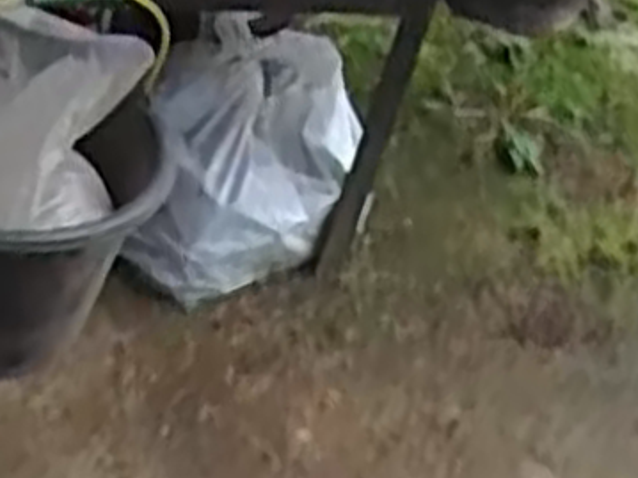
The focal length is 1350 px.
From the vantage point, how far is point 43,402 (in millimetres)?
1178

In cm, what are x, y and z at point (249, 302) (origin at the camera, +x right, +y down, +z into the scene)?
(-6.9, 6.2, 133.8)

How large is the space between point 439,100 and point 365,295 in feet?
1.450

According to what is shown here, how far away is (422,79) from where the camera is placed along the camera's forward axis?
1.772 m

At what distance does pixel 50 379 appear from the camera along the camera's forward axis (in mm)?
1198

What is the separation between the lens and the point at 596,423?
136.8cm

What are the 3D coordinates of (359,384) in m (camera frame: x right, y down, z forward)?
(0.034, 0.135, 1.311)

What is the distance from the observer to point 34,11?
1.020 meters

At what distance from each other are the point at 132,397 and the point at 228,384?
0.299ft

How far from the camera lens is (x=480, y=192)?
159.9cm

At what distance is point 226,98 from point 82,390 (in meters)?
0.333

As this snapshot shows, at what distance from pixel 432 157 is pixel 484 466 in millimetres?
493

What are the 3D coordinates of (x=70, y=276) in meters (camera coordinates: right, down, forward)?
(-0.204, 0.032, 1.107)

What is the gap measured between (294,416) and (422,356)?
177 mm

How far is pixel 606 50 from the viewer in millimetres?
1944

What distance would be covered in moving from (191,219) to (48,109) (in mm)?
305

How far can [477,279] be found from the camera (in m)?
1.485

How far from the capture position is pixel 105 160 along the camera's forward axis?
1237 millimetres
